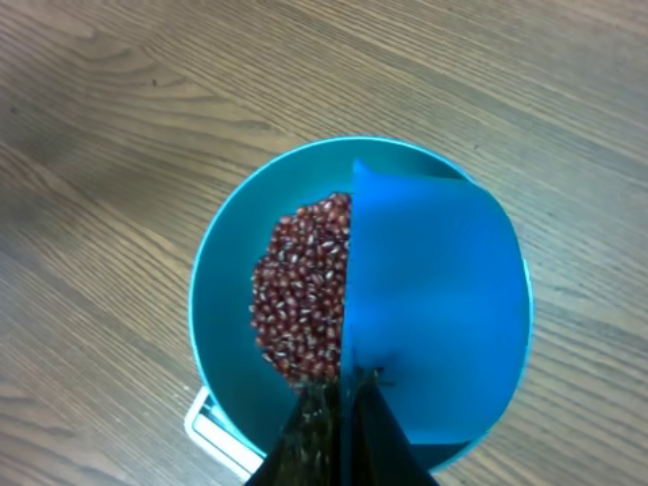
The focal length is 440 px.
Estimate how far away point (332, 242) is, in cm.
25.7
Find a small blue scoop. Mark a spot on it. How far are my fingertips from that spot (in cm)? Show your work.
Where the fingertips would meet: at (352, 401), depth ≈ 9.5 cm
Small blue scoop: at (439, 308), depth ≈ 10.2 cm
Ahead = object depth − fingertip depth = 10.2 − 9.5 = 0.7 cm
Right of the fingertips ≈ 2.0 cm
Down from the fingertips ≈ -1.9 cm
Total distance = √(ahead² + right² + down²) = √(0.7² + 2.0² + (-1.9)²) = 2.8 cm
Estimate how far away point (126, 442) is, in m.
0.328
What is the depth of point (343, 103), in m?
0.329
